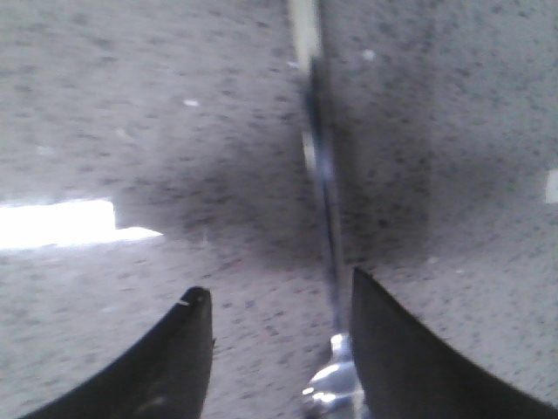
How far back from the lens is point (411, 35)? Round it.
approx. 15 centimetres
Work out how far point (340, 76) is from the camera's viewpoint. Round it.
approx. 15 centimetres
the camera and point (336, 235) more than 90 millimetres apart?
yes
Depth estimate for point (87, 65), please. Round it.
approx. 14 centimetres
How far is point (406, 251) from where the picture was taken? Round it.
approx. 17 centimetres
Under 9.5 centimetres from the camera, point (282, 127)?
no
